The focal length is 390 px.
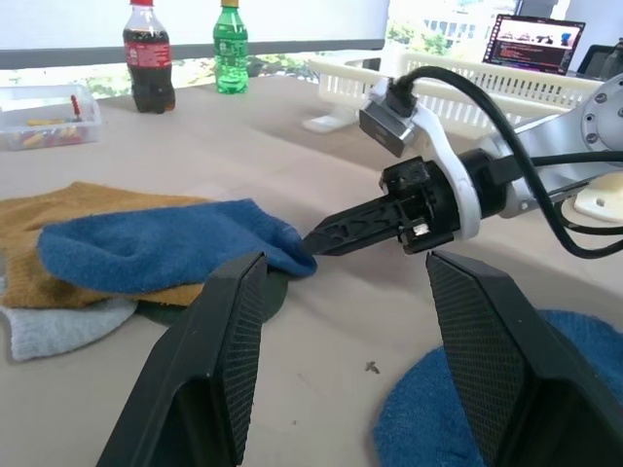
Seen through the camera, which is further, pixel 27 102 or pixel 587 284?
pixel 27 102

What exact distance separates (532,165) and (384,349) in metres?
0.125

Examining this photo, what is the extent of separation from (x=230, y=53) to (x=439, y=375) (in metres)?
0.633

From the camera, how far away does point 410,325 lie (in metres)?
0.227

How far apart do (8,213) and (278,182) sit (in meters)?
0.222

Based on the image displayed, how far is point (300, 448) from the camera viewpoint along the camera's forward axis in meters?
0.162

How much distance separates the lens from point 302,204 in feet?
1.134

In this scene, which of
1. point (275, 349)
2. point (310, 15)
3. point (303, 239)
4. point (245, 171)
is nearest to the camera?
point (275, 349)

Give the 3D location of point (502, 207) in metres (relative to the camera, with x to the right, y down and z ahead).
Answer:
(0.119, -0.017, 0.236)

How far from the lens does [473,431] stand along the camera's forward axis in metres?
0.075

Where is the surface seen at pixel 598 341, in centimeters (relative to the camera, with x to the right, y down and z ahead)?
(16.6, 6.2, 21.8)

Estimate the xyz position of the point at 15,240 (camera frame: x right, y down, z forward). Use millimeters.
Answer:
(-199, 4, 252)

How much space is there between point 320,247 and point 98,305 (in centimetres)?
13.4

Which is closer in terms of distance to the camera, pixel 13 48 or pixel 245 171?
pixel 245 171

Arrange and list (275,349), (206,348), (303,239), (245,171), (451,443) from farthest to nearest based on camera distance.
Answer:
(245,171)
(303,239)
(275,349)
(451,443)
(206,348)

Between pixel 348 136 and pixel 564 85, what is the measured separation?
0.300 metres

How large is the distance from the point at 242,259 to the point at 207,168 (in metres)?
0.328

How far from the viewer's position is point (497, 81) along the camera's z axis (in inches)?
22.41

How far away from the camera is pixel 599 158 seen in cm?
20.1

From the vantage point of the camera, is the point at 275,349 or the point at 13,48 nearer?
the point at 275,349

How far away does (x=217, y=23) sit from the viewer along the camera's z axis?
2.072 ft

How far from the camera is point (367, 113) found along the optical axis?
0.234 m

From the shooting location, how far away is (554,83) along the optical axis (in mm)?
517
